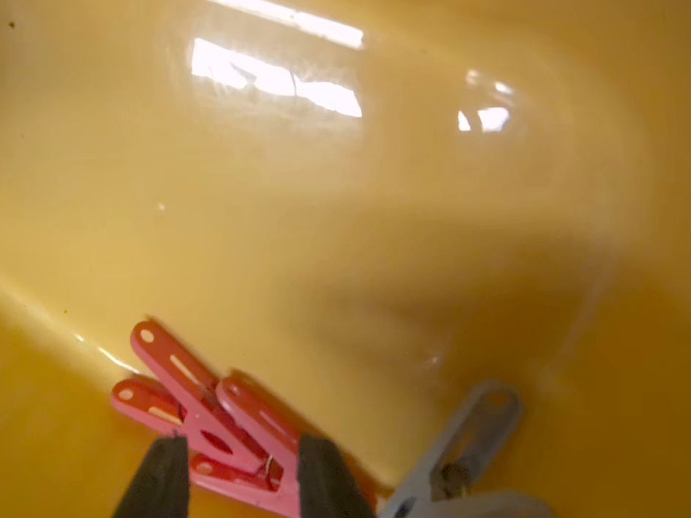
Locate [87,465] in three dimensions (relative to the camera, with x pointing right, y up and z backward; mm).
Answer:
(-80, -60, -146)

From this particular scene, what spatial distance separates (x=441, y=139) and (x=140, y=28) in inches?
3.38

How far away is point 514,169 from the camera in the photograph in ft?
0.436

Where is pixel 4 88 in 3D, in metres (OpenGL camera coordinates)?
(-0.108, 0.050, -0.132)

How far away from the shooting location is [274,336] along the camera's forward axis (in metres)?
0.156

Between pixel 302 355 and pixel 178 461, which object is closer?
pixel 178 461

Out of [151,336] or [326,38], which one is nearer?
[326,38]

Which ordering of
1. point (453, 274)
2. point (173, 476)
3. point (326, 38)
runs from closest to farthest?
point (173, 476) → point (326, 38) → point (453, 274)

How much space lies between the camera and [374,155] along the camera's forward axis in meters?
0.133

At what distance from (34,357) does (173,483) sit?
10.9 centimetres

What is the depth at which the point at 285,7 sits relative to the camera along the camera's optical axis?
0.390 feet

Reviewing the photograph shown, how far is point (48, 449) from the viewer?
14.4 centimetres

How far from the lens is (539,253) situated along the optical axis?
141mm

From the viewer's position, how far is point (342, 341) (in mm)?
154

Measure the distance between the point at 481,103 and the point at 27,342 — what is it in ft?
0.531

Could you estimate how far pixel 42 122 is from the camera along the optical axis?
137mm

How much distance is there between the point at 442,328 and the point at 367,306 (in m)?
0.021

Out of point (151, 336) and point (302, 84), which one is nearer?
point (302, 84)

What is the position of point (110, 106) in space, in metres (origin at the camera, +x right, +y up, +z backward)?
(-0.071, 0.043, -0.133)

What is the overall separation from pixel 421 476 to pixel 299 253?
0.216 ft

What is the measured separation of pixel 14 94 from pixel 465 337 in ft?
0.500

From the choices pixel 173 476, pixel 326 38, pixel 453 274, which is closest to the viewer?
pixel 173 476

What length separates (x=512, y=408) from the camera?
15.2 centimetres
